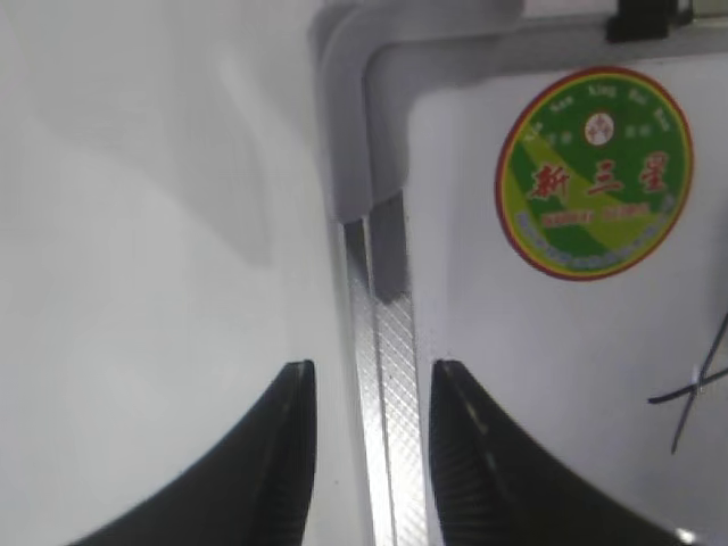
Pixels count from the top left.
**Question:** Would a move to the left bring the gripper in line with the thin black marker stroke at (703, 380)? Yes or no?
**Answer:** no

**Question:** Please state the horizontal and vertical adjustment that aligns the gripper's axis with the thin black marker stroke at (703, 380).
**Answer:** Shift 10.2cm to the right and 2.3cm down.

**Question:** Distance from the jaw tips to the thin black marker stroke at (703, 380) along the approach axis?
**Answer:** That'd be 5.0cm.

